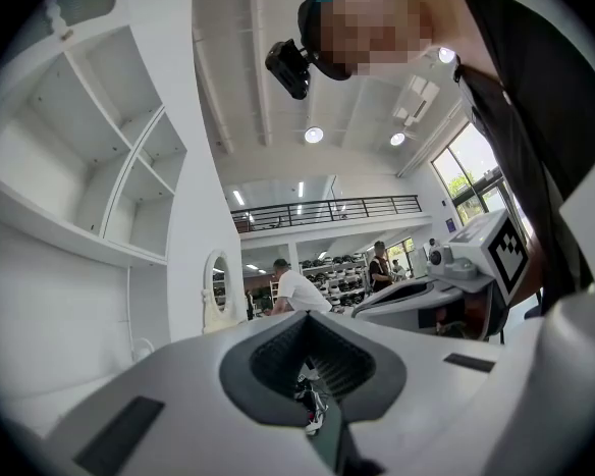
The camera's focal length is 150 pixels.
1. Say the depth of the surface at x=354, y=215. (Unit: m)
4.88
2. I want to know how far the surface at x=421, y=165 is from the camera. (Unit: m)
4.55
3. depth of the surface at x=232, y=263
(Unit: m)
2.03
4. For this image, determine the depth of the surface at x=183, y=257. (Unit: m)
0.98
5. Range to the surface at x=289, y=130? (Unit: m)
4.34
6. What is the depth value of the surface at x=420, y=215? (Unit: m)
4.66
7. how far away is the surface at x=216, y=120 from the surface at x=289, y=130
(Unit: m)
2.23
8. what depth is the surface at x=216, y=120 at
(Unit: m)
3.58
